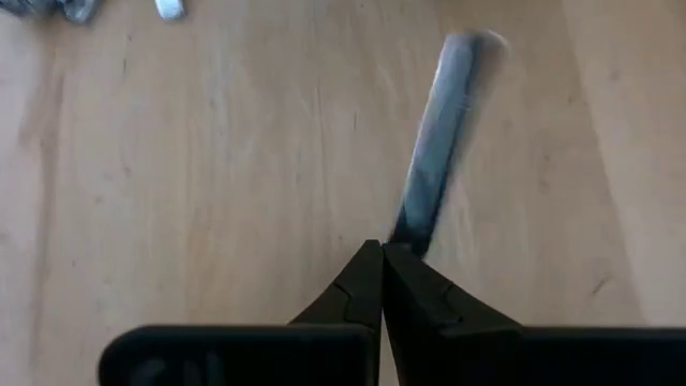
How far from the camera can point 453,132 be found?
0.389 ft

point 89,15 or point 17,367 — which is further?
point 89,15

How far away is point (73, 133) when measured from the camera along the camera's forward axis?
123 mm

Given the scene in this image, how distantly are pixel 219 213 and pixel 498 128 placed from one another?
0.100 m

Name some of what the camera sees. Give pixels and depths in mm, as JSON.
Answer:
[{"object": "small tube", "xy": [437, 150], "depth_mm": 117}]

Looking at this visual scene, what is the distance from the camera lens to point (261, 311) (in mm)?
109

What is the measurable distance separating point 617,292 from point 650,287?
0.010 metres

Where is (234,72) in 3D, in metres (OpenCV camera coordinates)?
(-0.041, -0.045, 0.127)

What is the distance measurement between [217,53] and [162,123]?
1.31 inches

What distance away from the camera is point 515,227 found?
114 millimetres

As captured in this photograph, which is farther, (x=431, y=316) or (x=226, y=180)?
(x=226, y=180)

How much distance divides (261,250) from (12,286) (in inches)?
3.32

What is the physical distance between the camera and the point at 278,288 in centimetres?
11.0

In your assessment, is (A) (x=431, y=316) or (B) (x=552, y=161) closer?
(A) (x=431, y=316)

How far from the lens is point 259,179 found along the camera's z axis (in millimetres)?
118

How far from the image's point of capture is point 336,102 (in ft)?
0.407

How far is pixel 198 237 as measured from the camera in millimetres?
114

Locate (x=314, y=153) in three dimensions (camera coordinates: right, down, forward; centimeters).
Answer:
(-1.0, -1.4, 12.0)
